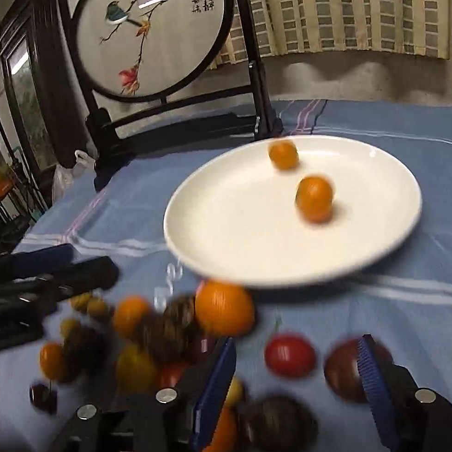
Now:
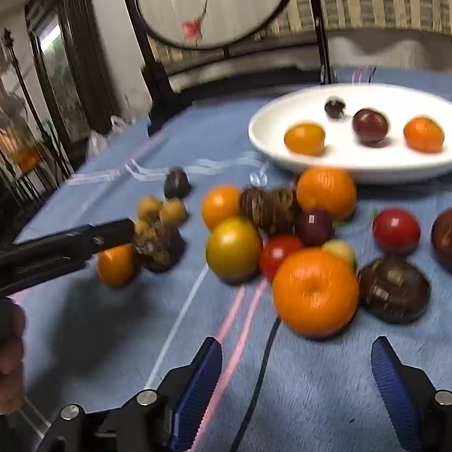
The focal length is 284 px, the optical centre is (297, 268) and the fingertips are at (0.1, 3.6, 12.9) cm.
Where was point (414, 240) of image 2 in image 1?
[305, 370]
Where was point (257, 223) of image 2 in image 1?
[151, 352]
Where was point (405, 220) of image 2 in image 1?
[297, 349]
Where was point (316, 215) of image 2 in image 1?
[209, 340]
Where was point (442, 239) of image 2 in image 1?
[332, 372]
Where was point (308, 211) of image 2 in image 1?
[205, 331]
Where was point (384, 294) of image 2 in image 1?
[259, 439]
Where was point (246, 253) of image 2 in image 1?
[143, 381]
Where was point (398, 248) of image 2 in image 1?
[289, 377]
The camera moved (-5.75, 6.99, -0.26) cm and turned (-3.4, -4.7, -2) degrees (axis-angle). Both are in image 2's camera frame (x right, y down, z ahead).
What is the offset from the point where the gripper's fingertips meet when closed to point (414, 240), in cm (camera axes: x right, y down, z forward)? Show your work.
In image 1: (305, 370)
Lens distortion: small
Corrected for the turn = (305, 370) rotated by (3.4, 4.7, 2) degrees = (325, 352)
Shift in y = 352 − 240 = 112 px
Pixels from centre = 352 − 268 = 84 px
Depth = (focal length × move down − pixels from centre × move ahead) ÷ shift = (284 × 6.99 − 84 × (-0.26)) ÷ 112 = (1985.16 − (-21.84)) ÷ 112 = 2007 ÷ 112 = 17.9 cm
Right of the camera ≈ 7.9 cm
Down from the camera ≈ -1.9 cm
From the fingertips = (right, down, depth) − fingertips = (7.9, -1.9, 17.9) − (0.1, 3.6, 12.9) = (7.8, -5.5, 5.0) cm
Between the fingers? no
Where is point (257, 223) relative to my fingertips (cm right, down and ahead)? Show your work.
In image 1: (151, 352)
Lens distortion: too large to triangulate
Estimated depth ≈ 17.0 cm
Right of the camera = (x − centre x) × depth ÷ focal length = (257 − 297) × 17.0 ÷ 284 = -2.4 cm
Down from the camera = (y − centre y) × depth ÷ focal length = (223 − 268) × 17.0 ÷ 284 = -2.7 cm
From the fingertips = (right, down, depth) − fingertips = (-2.4, -2.7, 17.0) − (0.1, 3.6, 12.9) = (-2.5, -6.3, 4.1) cm
Between the fingers? no
